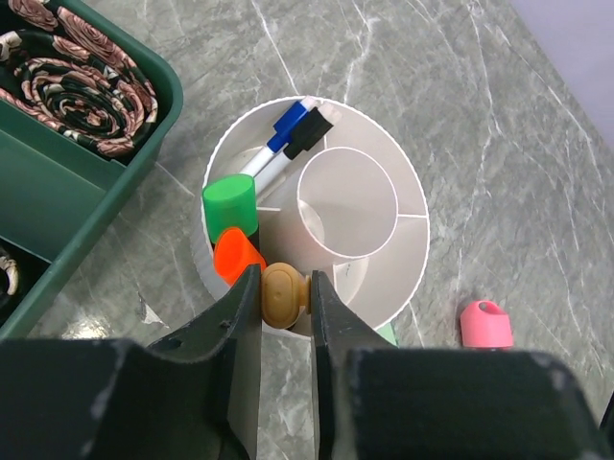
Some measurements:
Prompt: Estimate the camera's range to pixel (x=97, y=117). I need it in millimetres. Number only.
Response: 237

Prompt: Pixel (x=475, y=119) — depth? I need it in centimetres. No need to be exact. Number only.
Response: 44

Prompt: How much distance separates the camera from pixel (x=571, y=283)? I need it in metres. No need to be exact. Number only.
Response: 0.45

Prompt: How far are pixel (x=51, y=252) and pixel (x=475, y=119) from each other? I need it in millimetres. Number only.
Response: 437

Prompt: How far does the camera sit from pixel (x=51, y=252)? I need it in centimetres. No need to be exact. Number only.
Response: 24

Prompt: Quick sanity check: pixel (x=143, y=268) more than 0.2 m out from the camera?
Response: Yes.

